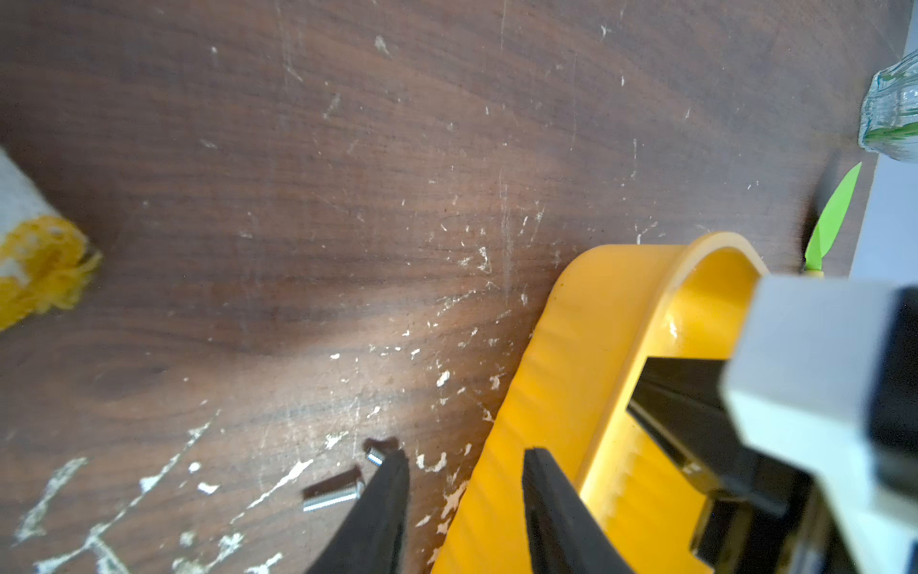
Looking at the image, does the screw at pixel column 323, row 499 sit to the right of the end effector? Answer in JSON.
Answer: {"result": false}
Would the jaws have to travel up or down in the wrist-cam image to be aimed directly at the screw at pixel column 323, row 499? Answer in JSON.
Answer: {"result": "down"}
Where along the depth axis is the screw at pixel column 323, row 499, counting from the camera in mm? Answer in JSON.
Answer: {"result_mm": 133}
